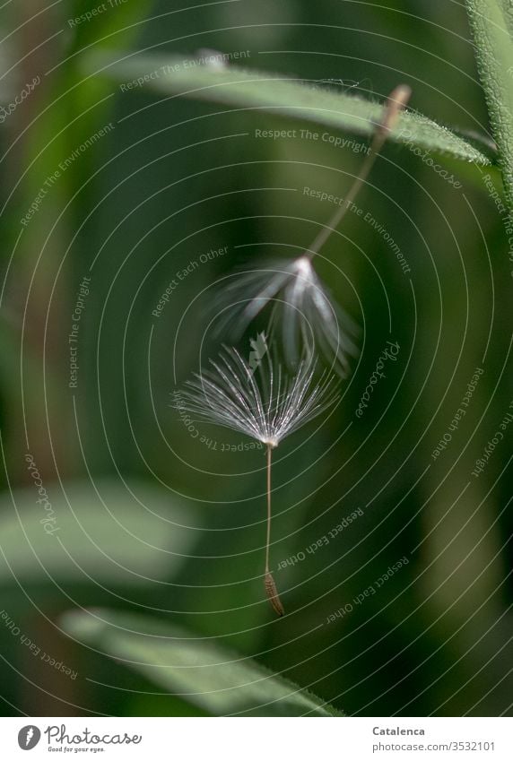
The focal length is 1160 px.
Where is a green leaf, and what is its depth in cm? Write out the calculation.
Pixel: (282, 99)
Endpoints: (88, 56), (493, 150)
Apparent size = √((493 - 88)² + (150 - 56)²) = 416 px
True size ≈ 2.1 cm
Distance = focal length × true size / apparent size = 1160 × 2.1 / 416 = 5.9 cm
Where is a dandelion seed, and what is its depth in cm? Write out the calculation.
Pixel: (303, 281)
Endpoints: (287, 359), (403, 85)
Apparent size = √((403 - 287)² + (359 - 85)²) = 298 px
True size ≈ 1.5 cm
Distance = focal length × true size / apparent size = 1160 × 1.5 / 298 = 5.8 cm
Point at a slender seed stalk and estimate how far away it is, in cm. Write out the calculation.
Pixel: (368, 163)
Endpoints: (310, 260), (407, 86)
Apparent size = √((407 - 310)² + (260 - 86)²) = 199 px
True size ≈ 1.0 cm
Distance = focal length × true size / apparent size = 1160 × 1.0 / 199 = 5.8 cm
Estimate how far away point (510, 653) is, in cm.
6.2
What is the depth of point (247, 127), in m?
0.060
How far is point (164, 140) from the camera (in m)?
0.061
